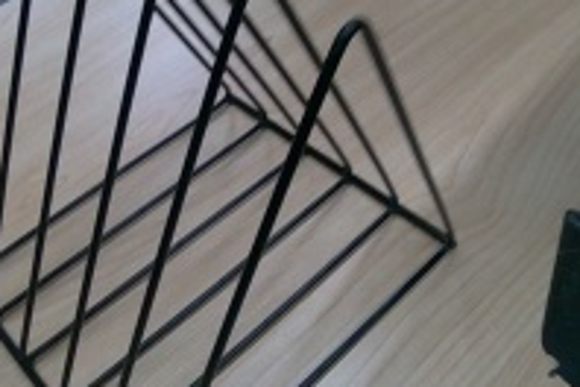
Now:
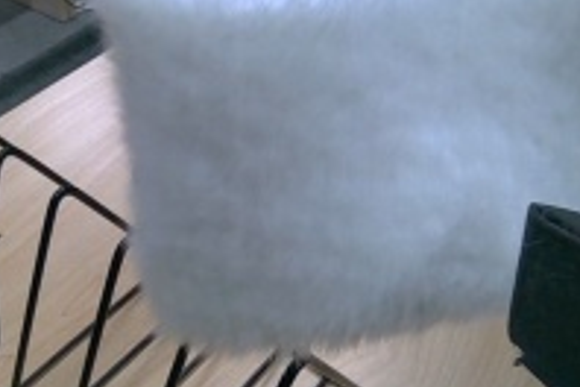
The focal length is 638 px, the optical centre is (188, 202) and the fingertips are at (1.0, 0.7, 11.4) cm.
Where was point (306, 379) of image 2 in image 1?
[369, 210]
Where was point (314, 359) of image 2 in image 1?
[380, 193]
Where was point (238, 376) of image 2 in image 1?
[295, 206]
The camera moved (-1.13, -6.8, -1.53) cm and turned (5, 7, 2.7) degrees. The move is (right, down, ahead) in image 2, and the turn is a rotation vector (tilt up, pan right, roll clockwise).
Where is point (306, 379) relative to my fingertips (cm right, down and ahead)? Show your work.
Match in image 1: (369, 210)
Lens distortion: small
Corrected for the turn = (369, 210) rotated by (-5, -7, -2.7) degrees = (289, 258)
Disparity in y = 258 - 379 = -121 px
Pixels from centre = 258 - 202 = 56 px
Depth = (focal length * move down - pixels from centre * move ahead) / disparity = (638 * (-6.8) - 56 * (-1.53)) / (-121) = (-4338.4 - (-85.68)) / (-121) = -4252.72 / (-121) = 35.1 cm
Right of the camera = (x - centre x) * depth / focal length = (306 - 188) * 35.1 / 638 = 6.5 cm
Down from the camera = (y - centre y) * depth / focal length = (379 - 202) * 35.1 / 638 = 9.7 cm
Offset = (right, down, depth) - fingertips = (6.5, 9.7, 35.1) - (1.0, 0.7, 11.4) = (5.5, 9.0, 23.7) cm
If I closed now, would that point be between the fingertips? no
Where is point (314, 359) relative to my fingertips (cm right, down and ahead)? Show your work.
Match in image 1: (380, 193)
Lens distortion: small
Corrected for the turn = (380, 193) rotated by (-5, -7, -2.7) degrees = (299, 241)
Disparity in y = 241 - 359 = -118 px
Pixels from centre = 241 - 202 = 39 px
Depth = (focal length * move down - pixels from centre * move ahead) / disparity = (638 * (-6.8) - 39 * (-1.53)) / (-118) = (-4338.4 - (-59.67)) / (-118) = -4278.73 / (-118) = 36.3 cm
Right of the camera = (x - centre x) * depth / focal length = (314 - 188) * 36.3 / 638 = 7.2 cm
Down from the camera = (y - centre y) * depth / focal length = (359 - 202) * 36.3 / 638 = 8.9 cm
Offset = (right, down, depth) - fingertips = (7.2, 8.9, 36.3) - (1.0, 0.7, 11.4) = (6.2, 8.2, 24.9) cm
If I closed now, would that point be between the fingertips? no
